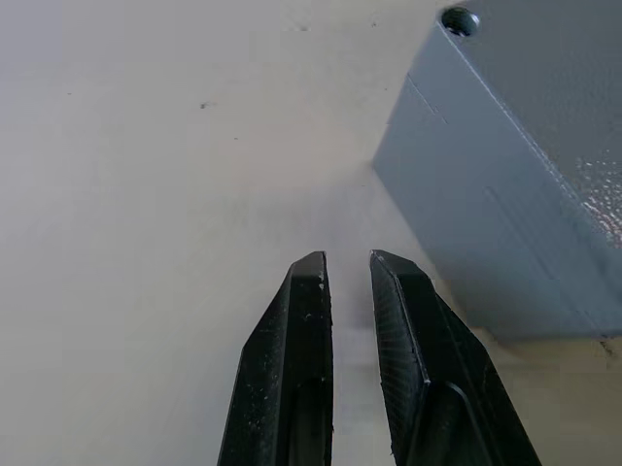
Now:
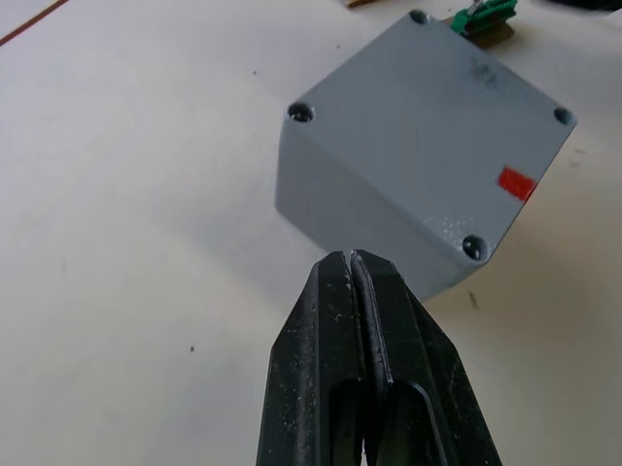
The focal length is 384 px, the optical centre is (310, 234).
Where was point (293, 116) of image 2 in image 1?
moved
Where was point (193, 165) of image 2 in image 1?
[170, 307]
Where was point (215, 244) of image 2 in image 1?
hidden
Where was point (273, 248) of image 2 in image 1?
hidden
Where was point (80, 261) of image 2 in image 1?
out of view
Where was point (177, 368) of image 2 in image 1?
out of view
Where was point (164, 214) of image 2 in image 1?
[153, 406]
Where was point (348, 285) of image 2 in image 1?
on the gripper
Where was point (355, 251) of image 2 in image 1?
on the gripper
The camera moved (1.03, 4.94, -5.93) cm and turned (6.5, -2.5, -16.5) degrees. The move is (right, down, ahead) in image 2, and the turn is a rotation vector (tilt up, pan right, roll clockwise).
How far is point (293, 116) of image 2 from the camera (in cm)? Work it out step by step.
Match in image 1: it moved, so can't triangulate
Depth ≈ 11.3 cm
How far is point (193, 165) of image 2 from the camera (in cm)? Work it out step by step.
Match in image 1: (170, 307)
Lens distortion: small
Without the rotation = (170, 307) rotated by (-6.5, 2.5, 16.5) degrees = (164, 310)
Shift in y = 310 − 165 = 145 px
Pixels from centre = 310 − 234 = 76 px
Depth = (focal length × move down − pixels from centre × move ahead) / shift = (384 × 4.94 − 76 × (-5.93)) / 145 = (1896.96 − (-450.68)) / 145 = 2347.64 / 145 = 16.2 cm
